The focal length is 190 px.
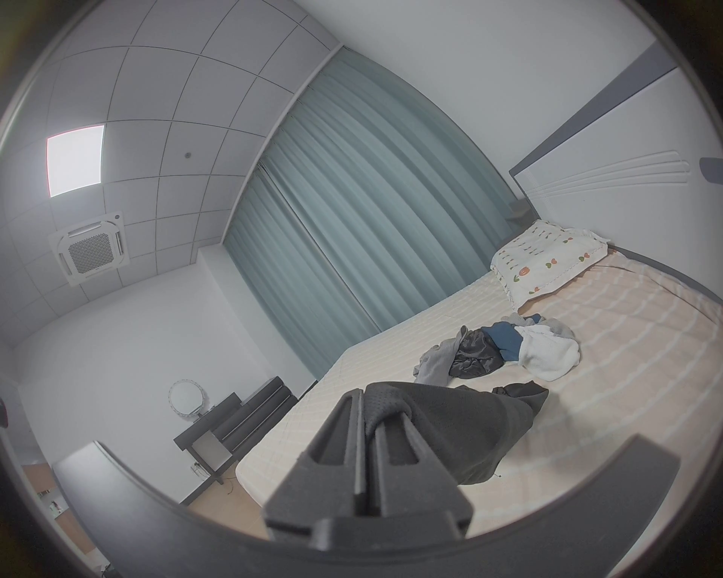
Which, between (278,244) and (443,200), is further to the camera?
(278,244)

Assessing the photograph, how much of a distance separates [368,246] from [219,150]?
194.2 cm

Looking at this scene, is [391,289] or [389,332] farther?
[391,289]

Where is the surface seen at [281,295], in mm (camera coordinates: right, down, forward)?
(-1113, 92, 2625)

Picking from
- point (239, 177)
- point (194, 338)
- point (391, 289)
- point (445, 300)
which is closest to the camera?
point (445, 300)

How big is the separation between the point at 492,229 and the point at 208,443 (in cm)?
361.5

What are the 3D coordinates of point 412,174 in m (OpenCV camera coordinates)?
(0.422, -0.938, 1.427)

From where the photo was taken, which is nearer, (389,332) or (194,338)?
(389,332)

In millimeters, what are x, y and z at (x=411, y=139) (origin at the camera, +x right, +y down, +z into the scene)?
(410, -1220, 1328)

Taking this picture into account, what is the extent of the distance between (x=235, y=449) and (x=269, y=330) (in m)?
1.748

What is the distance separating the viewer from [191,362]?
211.4 centimetres

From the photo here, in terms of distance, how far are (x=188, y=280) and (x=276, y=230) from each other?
6.381 ft

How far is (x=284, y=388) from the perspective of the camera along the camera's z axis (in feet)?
8.512

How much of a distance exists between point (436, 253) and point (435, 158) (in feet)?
2.523

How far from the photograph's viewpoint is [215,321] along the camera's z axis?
2650 millimetres

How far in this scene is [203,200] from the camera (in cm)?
193.9

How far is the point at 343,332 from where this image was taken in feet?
7.600

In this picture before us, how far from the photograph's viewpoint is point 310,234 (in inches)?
80.59

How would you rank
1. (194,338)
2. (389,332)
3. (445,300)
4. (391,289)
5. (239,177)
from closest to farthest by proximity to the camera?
(445,300), (389,332), (391,289), (239,177), (194,338)

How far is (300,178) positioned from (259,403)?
2872 mm

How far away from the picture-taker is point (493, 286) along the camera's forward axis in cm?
95.0

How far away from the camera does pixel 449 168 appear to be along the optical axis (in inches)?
50.90

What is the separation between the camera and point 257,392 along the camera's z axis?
2.327 metres
